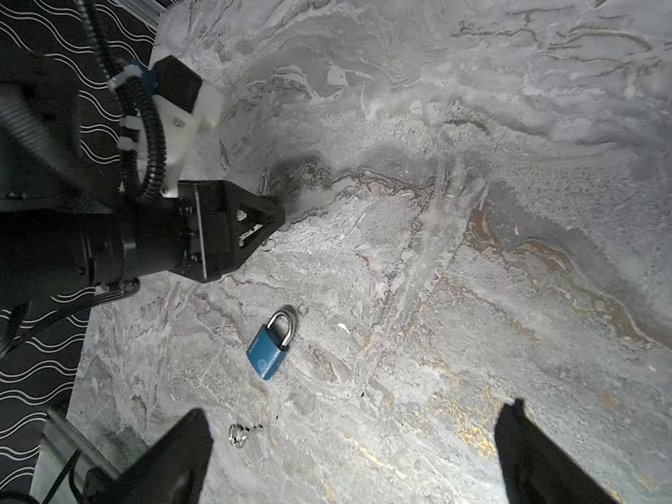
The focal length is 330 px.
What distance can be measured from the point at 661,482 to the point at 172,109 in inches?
14.23

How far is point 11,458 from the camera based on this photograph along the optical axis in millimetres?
580

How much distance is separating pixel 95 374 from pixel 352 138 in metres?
0.533

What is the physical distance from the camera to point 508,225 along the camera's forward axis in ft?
0.752

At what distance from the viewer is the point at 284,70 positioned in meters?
0.398

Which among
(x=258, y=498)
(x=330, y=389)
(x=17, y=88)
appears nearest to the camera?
(x=17, y=88)

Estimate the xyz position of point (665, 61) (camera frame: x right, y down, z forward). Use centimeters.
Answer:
(20.7, -11.1, 19.0)

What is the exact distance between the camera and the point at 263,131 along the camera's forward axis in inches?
15.83

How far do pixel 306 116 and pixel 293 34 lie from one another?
0.386 feet

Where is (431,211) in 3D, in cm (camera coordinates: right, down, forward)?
(7.9, -3.1, 26.4)

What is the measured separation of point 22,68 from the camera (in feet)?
0.508

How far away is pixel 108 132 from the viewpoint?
0.650 meters

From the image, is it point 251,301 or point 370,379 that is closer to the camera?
point 370,379

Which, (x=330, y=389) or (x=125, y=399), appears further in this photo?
(x=125, y=399)

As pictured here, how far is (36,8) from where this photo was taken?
1.821 feet

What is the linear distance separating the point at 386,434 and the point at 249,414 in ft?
0.507

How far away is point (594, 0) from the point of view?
21.7 centimetres

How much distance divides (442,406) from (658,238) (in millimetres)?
168

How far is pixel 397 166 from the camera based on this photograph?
0.289 m

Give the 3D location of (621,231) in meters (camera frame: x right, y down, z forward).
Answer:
(0.176, -0.012, 0.192)

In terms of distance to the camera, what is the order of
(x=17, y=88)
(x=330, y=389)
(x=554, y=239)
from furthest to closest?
(x=330, y=389), (x=554, y=239), (x=17, y=88)

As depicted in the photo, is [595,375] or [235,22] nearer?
[595,375]

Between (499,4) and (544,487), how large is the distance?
31.6cm
